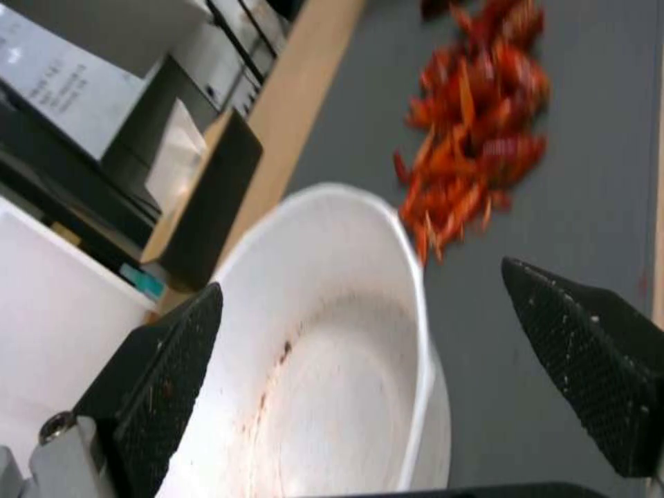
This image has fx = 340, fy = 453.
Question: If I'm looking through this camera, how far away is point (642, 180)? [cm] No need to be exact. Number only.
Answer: 23

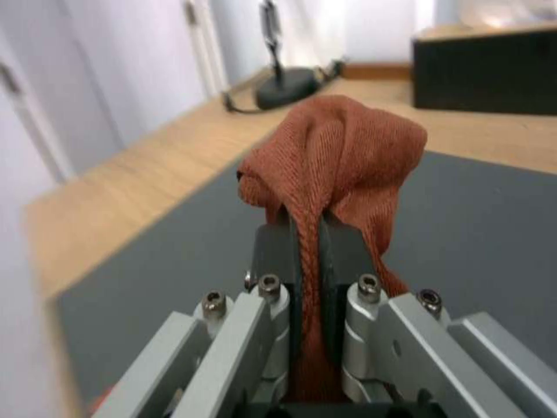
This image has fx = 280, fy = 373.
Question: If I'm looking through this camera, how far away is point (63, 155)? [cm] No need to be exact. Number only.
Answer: 63

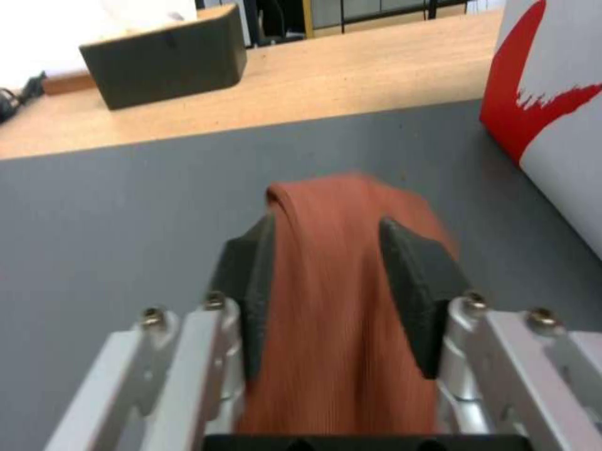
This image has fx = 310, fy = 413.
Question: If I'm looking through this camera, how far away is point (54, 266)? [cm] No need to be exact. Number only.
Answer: 28

